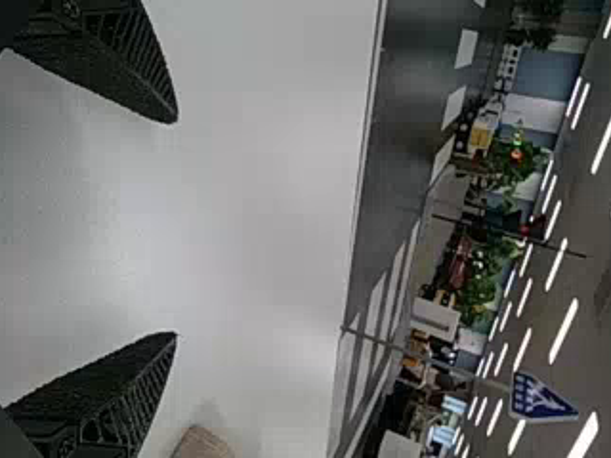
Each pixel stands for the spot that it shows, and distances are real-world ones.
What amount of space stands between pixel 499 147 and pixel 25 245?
8.987 meters

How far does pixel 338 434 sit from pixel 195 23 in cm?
528.4

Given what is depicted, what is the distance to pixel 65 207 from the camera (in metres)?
0.182

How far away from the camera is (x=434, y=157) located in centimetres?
592.5

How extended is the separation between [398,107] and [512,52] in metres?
8.861

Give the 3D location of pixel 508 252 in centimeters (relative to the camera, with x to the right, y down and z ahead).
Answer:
(502.2, 59.2, 979.8)

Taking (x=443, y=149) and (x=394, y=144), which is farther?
(x=443, y=149)

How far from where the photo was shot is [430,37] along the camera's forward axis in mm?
3958

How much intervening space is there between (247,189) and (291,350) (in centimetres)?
24.7

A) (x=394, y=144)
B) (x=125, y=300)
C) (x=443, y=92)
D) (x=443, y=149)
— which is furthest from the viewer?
(x=443, y=149)

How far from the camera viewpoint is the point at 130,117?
0.653 ft

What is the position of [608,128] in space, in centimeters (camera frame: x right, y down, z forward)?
(524.0, -174.1, 667.1)

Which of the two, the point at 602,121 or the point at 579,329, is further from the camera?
the point at 602,121

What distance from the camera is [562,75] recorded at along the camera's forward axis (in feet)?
32.463

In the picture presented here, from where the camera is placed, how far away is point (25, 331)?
0.182 metres

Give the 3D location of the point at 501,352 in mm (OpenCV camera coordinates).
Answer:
(5050, 3186, 10247)

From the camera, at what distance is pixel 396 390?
8396 millimetres

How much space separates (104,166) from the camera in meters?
0.193

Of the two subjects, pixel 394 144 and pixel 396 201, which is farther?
pixel 396 201

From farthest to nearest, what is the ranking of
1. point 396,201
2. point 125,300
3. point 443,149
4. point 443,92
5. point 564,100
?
1. point 564,100
2. point 443,149
3. point 443,92
4. point 396,201
5. point 125,300

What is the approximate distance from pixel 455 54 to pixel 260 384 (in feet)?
19.219

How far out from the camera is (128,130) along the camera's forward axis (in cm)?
20.0

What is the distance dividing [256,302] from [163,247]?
0.143 meters
